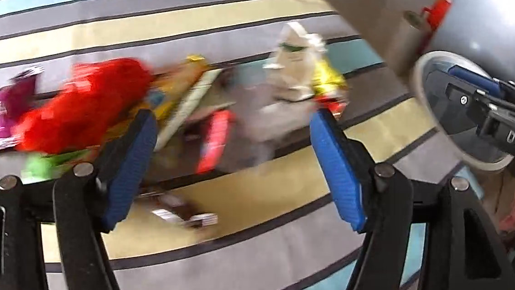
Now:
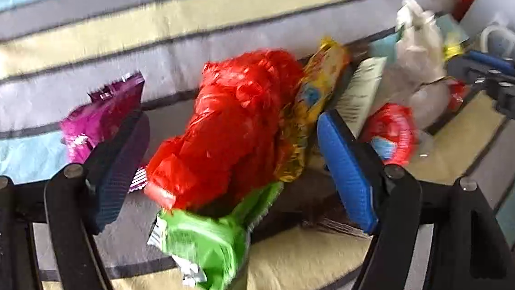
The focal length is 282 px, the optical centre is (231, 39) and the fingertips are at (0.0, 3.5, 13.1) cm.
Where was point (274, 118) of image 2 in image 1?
[110, 107]
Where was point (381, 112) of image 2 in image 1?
[209, 117]
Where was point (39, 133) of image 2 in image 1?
out of view
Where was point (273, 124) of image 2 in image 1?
[107, 111]
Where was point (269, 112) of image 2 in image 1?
[105, 102]
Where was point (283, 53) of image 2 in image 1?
[129, 63]
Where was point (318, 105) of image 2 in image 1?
[165, 105]
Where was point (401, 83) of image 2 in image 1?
[267, 97]
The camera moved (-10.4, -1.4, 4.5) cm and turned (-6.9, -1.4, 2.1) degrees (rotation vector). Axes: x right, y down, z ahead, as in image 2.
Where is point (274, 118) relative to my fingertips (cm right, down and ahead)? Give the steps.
Same point in image 1: (110, 107)
Lens distortion: too large to triangulate
Estimated depth ≈ 14.3 cm
Right of the camera ≈ 2.3 cm
Down from the camera ≈ 4.1 cm
From the fingertips = (right, down, depth) - fingertips = (2.3, 4.1, 14.3) - (0.0, 3.5, 13.1) = (2.3, 0.6, 1.2) cm
Would the fingertips close on that exact spot? maybe
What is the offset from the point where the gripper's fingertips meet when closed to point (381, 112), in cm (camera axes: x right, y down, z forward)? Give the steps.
Same point in image 1: (209, 117)
Lens distortion: too large to triangulate
Estimated depth ≈ 15.6 cm
Right of the camera ≈ 9.5 cm
Down from the camera ≈ 4.6 cm
From the fingertips = (right, down, depth) - fingertips = (9.5, 4.6, 15.6) - (0.0, 3.5, 13.1) = (9.5, 1.1, 2.5) cm
Would the fingertips close on that exact spot? no
